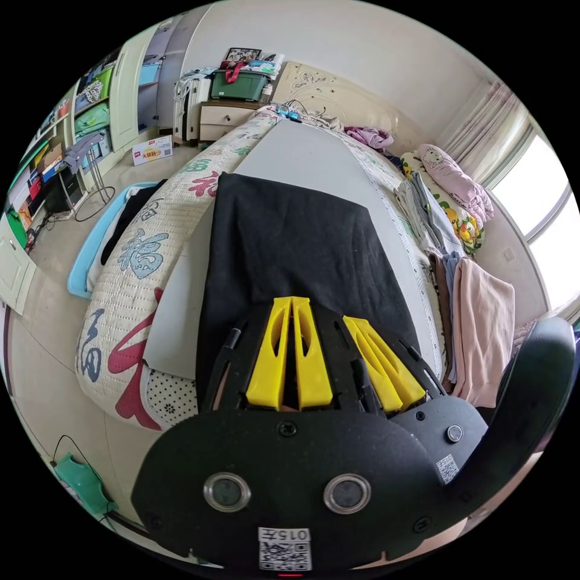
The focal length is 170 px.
### Give the 3D distance separating pixel column 244, row 178 and pixel column 293, row 162. (Unit: millimeters) Digits only.
280

### Depth reading at pixel column 406, row 206? (Unit: millimeters) Digits only.
536

### What's the 3D distance pixel column 301, row 177 to pixel column 238, row 262? (Unit: millimeters) Digits only.
327

### How far into the scene is pixel column 238, row 262, counting from the camera? (Unit: millimeters) Digits only.
183

### I'd like to know which is nearer the camera: pixel column 368, row 182 or pixel column 301, row 177.
pixel column 301, row 177

